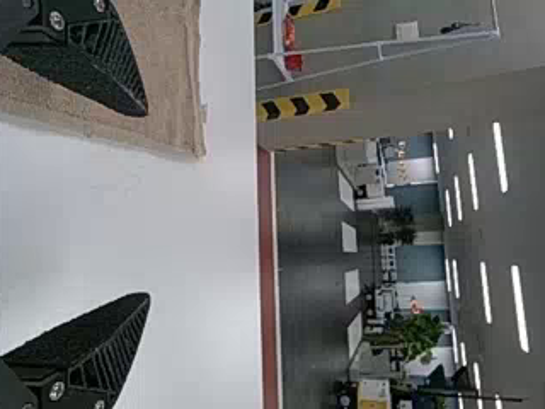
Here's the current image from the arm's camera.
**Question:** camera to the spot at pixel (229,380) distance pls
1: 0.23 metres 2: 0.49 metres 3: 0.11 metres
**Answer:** 2

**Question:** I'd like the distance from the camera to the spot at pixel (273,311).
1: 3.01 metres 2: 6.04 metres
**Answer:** 1

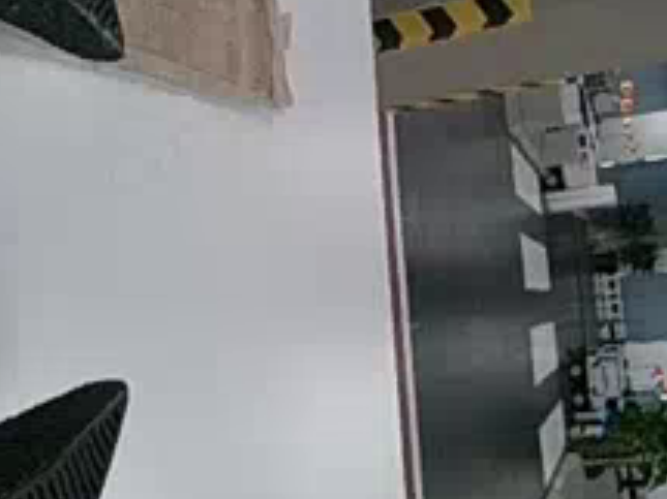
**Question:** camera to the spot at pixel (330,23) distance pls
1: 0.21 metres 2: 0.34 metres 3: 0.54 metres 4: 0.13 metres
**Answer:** 3

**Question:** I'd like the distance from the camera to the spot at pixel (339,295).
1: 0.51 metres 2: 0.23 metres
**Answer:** 1

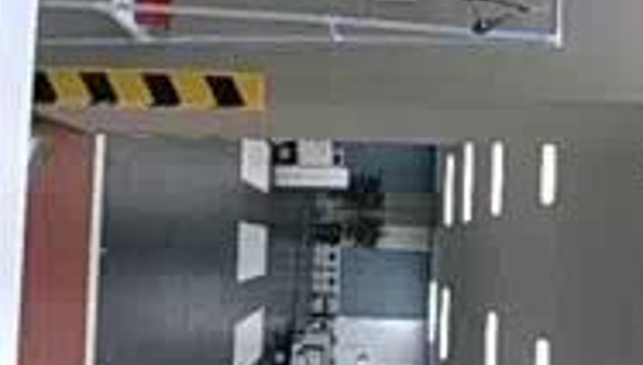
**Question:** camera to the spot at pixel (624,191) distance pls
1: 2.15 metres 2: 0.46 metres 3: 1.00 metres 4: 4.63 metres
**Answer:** 4

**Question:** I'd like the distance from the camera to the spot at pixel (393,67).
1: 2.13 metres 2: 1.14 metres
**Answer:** 1

